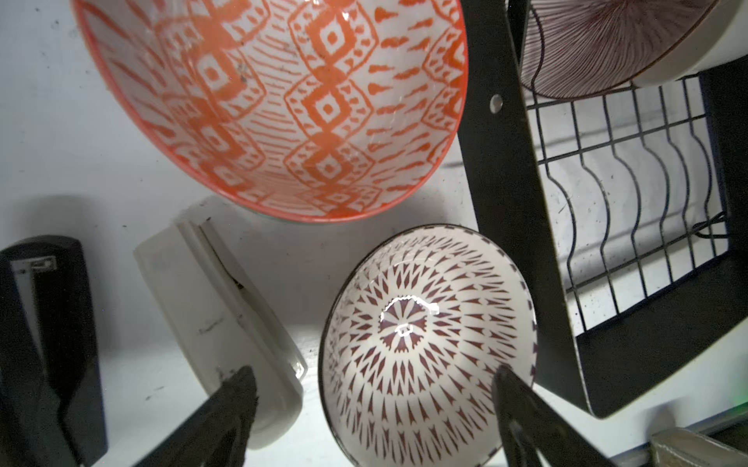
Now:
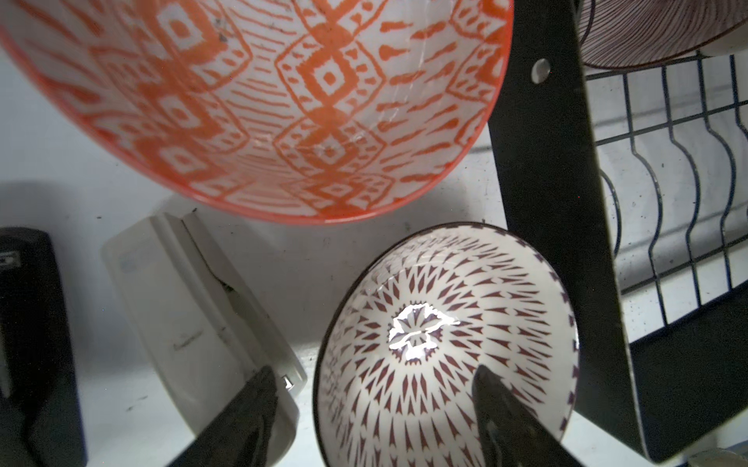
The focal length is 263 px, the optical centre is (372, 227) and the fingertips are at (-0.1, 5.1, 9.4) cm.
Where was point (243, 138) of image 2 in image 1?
[260, 158]
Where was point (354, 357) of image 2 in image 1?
[350, 344]
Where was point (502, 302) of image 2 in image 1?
[475, 294]
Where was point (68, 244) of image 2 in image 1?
[96, 249]
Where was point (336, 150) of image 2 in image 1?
[334, 167]
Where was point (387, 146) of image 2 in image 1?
[376, 163]
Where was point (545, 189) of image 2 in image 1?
[505, 198]
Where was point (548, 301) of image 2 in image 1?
[511, 289]
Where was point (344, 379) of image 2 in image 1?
[342, 362]
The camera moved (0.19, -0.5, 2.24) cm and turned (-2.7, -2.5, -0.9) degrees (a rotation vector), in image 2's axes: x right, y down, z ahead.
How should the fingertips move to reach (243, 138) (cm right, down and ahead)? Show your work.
Same point in image 1: (260, 158)
Lens distortion: small
Corrected for the turn = (260, 158) rotated by (2.7, 2.5, 0.9) degrees = (273, 144)
Shift in x = 273 - 243 = 30 px
Pixels from centre = 273 - 372 = -99 px
Depth = (focal length · move right - pixels from centre · move ahead) / shift = (263 · 0.19 - (-99) · 2.24) / 30 = (49.97 - (-221.76)) / 30 = 271.73 / 30 = 9.1 cm
Right of the camera ≈ -4.5 cm
Down from the camera ≈ -2.9 cm
From the fingertips = (right, down, depth) - fingertips = (-4.5, -2.9, 9.1) - (-0.1, 5.1, 9.4) = (-4.4, -8.0, -0.3) cm
Is that point where the fingertips would close? no
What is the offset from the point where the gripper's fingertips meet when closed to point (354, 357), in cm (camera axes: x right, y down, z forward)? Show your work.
Same point in image 1: (350, 344)
Lens distortion: small
Corrected for the turn = (350, 344) rotated by (2.7, 2.5, 0.9) degrees = (360, 329)
Shift in y = 329 - 357 = -28 px
Pixels from centre = 329 - 227 = 102 px
Depth = (focal length · move down - pixels from centre · move ahead) / shift = (263 · (-0.5) - 102 · 2.24) / (-28) = (-131.5 - 228.48) / (-28) = -359.98 / (-28) = 12.9 cm
Right of the camera ≈ -0.9 cm
Down from the camera ≈ 6.0 cm
From the fingertips = (right, down, depth) - fingertips = (-0.9, 6.0, 12.9) - (-0.1, 5.1, 9.4) = (-0.8, 0.9, 3.5) cm
Is that point where the fingertips would close? no
